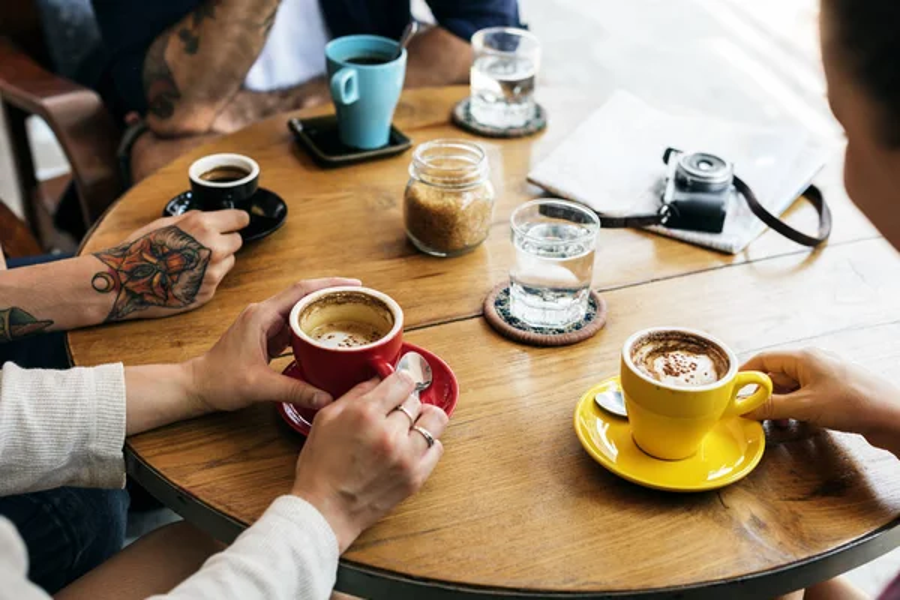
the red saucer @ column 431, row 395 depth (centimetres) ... 116.6
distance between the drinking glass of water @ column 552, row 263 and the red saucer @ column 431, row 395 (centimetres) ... 17.1
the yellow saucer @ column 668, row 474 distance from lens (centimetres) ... 109.2
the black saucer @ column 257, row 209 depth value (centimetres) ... 140.5
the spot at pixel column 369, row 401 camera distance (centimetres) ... 108.2
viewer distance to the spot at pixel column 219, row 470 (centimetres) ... 110.4
